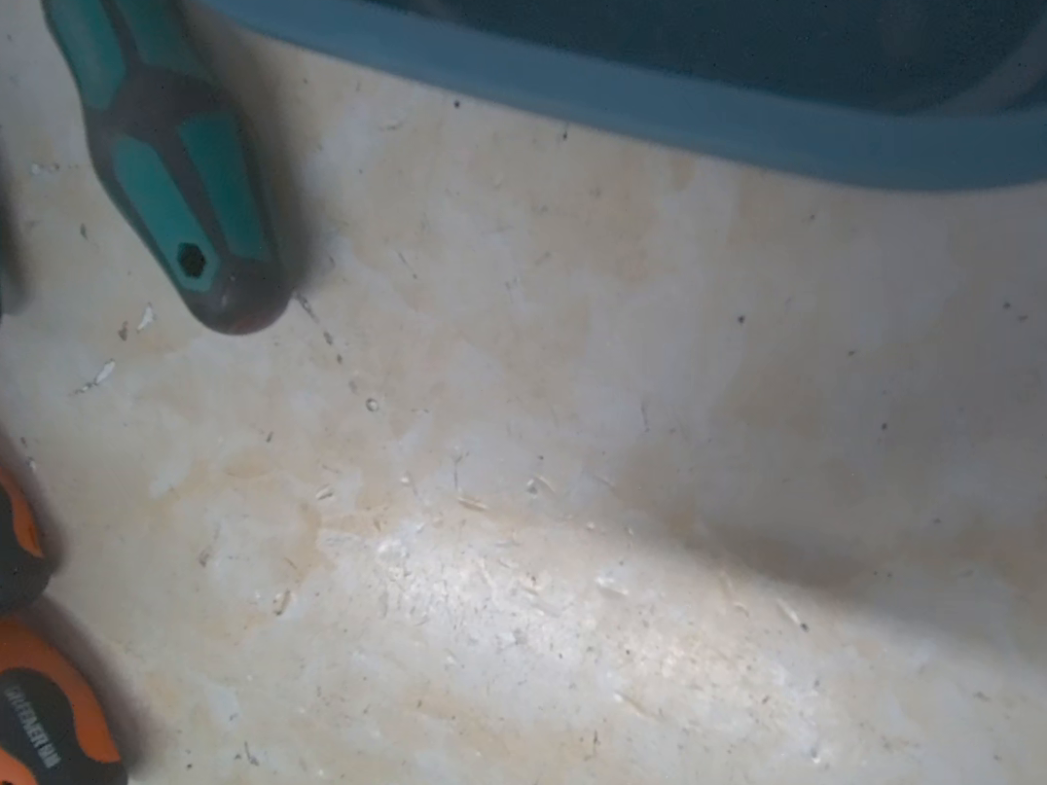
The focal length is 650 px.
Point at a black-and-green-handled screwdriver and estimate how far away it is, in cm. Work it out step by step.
Position in the image: (171, 151)
Edge pixels: (81, 100), (200, 50)
Size in the image = √((200 − 81)² + (100 − 50)²) = 129 px
Real size ≈ 2.4 cm
Depth = focal length × real size ÷ size in the image = 650 × 2.4 ÷ 129 = 12.1 cm
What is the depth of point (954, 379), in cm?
12.3
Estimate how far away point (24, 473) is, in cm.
19.7
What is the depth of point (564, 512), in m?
0.150
